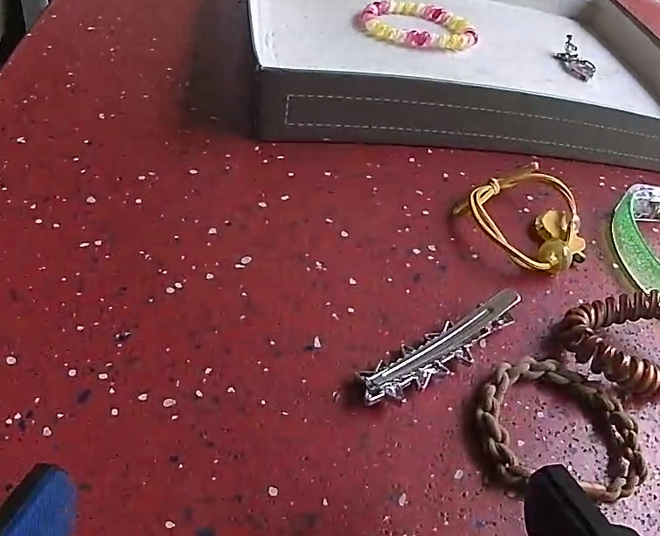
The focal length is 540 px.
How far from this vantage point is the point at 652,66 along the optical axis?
33.1 centimetres

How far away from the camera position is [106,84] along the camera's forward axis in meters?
0.26

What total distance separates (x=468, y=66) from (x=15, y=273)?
25.8 centimetres

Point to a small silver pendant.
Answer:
[576,59]

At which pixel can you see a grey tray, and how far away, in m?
(469,122), 0.230 m

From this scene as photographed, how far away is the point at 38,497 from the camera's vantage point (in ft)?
0.28

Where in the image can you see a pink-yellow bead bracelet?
(417, 26)

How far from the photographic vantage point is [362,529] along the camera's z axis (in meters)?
0.13

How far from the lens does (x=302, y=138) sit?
0.754 ft

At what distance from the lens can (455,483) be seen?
14.4 centimetres

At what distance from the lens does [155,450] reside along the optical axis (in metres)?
0.14

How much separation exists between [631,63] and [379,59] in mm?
223

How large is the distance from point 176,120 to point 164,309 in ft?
0.35

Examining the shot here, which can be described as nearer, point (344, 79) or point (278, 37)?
point (344, 79)

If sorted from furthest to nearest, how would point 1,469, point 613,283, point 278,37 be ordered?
point 278,37 > point 613,283 > point 1,469

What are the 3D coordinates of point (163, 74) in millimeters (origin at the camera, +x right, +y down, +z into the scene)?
(-87, -104, 265)

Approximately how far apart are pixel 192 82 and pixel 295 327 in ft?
0.52

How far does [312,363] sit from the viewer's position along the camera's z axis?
6.48 inches

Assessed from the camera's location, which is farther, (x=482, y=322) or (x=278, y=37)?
(x=278, y=37)

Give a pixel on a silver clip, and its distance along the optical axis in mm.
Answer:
(434, 351), 163 mm

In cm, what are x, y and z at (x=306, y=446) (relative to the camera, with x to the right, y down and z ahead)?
(-0.6, 5.1, 14.7)
